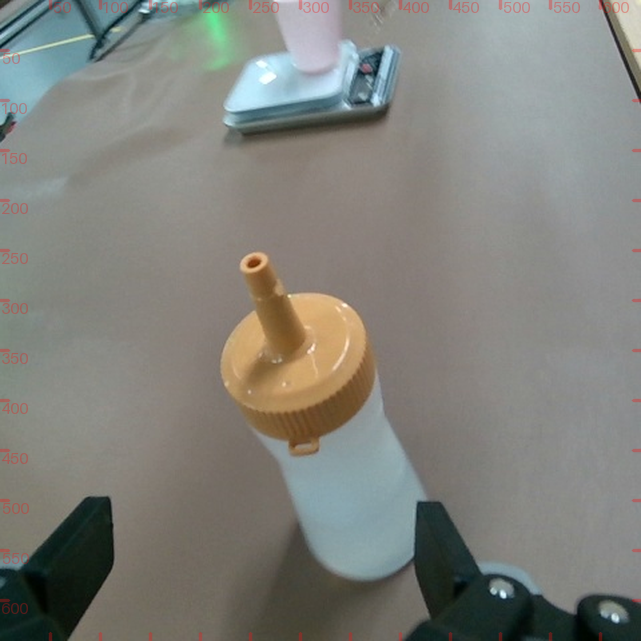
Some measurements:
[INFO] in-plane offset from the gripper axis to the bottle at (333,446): 0.022 m right; 0.014 m up
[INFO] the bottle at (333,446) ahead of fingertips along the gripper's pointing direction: 0.019 m
